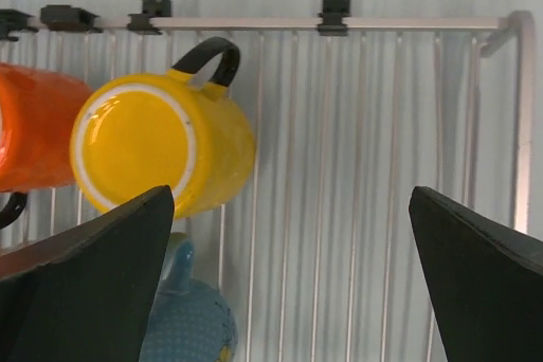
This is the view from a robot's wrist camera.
**If the blue cup at (188, 342) drifted to the left in the image and the orange cup at (3, 140) didn't move, would the two get closer horizontally?
A) yes
B) no**
A

**Cutting away the image from the bottom up, is the yellow cup at (162, 150) gone before the blue cup at (188, 342)?
A) no
B) yes**
A

**Which side of the orange cup at (3, 140) is the inner side, facing the yellow cup at (162, 150), in the image, right or left?
A) right
B) left**
A

**Of the two upright gridlines in a rule-of-thirds overlay, which one, left or right, is more distant from the blue cup at (188, 342)?
A) left
B) right**
B

**Counting pixel rows from the top of the image, which of the blue cup at (188, 342) or the orange cup at (3, 140) has the higher row index?
A) the blue cup
B) the orange cup**
A

